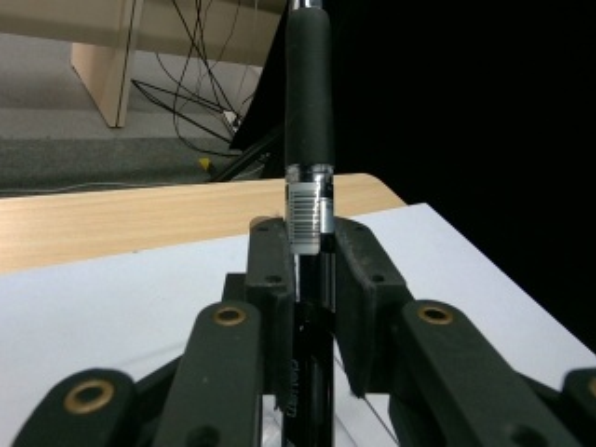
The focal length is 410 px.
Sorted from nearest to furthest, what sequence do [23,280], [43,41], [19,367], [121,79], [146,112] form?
[19,367], [23,280], [121,79], [146,112], [43,41]

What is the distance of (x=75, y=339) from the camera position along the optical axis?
233mm

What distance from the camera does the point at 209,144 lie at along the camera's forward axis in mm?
1856

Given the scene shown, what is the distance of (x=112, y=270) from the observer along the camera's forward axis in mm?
281

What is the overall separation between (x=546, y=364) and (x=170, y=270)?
0.362 metres

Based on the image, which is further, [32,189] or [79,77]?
[79,77]

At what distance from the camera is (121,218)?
0.352 meters

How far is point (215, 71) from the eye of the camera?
214.4 cm

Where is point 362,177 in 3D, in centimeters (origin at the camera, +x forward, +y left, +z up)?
(59.8, -9.3, 6.7)

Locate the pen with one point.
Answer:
(308, 168)

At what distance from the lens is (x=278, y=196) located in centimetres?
47.9

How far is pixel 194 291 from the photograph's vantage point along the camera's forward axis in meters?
0.297

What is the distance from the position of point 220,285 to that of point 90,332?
0.327 ft

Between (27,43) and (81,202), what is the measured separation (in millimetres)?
2148

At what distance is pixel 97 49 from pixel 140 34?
29.5 cm

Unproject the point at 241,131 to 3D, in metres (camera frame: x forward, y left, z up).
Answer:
(1.592, 0.226, 0.365)

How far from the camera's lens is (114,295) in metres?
0.267

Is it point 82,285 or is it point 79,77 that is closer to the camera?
point 82,285
